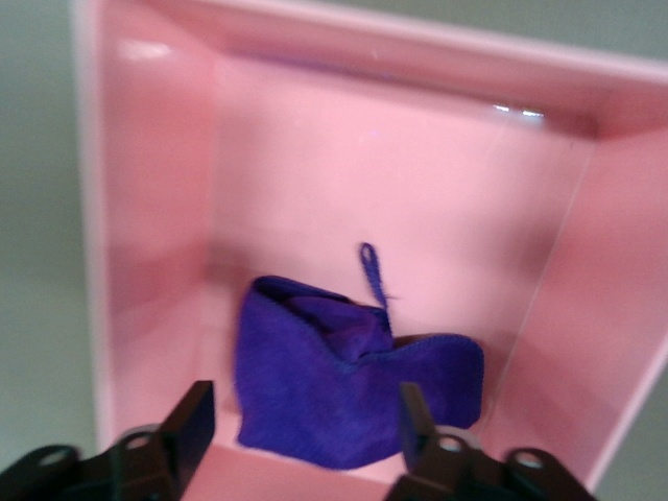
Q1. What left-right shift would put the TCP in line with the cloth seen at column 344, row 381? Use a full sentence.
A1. The lateral move that lines the hand up with the cloth seen at column 344, row 381 is 1.7 cm to the right.

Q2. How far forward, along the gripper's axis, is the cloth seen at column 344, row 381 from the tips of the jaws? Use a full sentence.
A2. Ignoring sideways offset, the cloth seen at column 344, row 381 is ahead of the fingertips along the approach axis by 7.7 cm.

